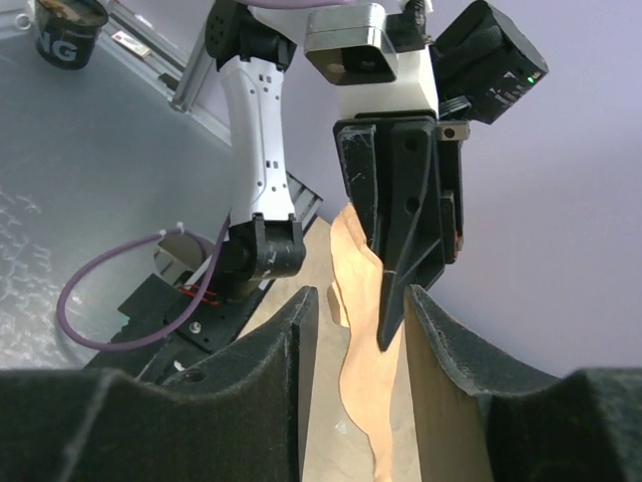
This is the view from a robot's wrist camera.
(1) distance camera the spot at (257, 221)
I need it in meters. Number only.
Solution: 0.496
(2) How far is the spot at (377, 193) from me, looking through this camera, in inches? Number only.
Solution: 9.8
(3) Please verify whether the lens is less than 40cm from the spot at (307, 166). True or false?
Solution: False.
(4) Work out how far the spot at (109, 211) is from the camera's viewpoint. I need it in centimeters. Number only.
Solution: 58.9
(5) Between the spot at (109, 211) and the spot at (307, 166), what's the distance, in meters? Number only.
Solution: 0.349
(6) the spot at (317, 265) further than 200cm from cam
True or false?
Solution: False.
